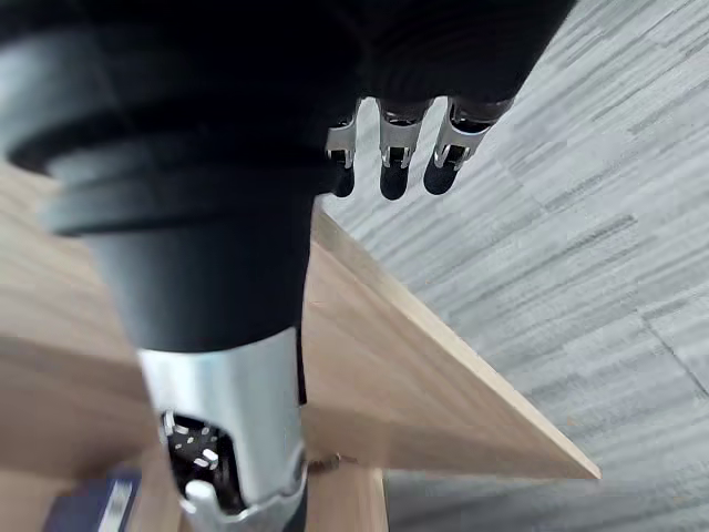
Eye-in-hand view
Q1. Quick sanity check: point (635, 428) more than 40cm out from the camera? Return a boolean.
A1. True

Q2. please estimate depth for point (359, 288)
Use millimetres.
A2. About 148mm

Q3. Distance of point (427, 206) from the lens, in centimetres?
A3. About 125cm

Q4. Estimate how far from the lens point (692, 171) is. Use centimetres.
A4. About 68cm

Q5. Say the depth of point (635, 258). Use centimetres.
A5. About 67cm

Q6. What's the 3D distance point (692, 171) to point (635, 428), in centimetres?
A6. About 55cm

